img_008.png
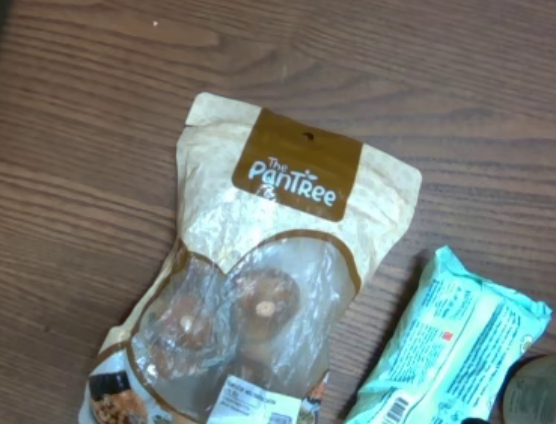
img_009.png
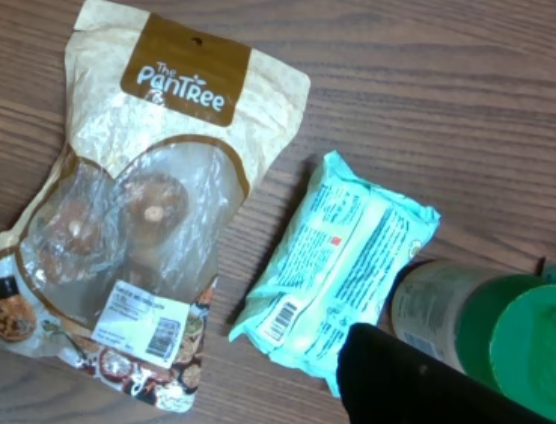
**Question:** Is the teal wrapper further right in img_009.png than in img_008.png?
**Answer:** no

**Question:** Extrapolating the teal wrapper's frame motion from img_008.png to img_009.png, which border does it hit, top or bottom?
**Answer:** top

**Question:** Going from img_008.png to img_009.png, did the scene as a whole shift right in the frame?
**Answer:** no

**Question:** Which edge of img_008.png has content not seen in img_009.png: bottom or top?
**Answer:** top

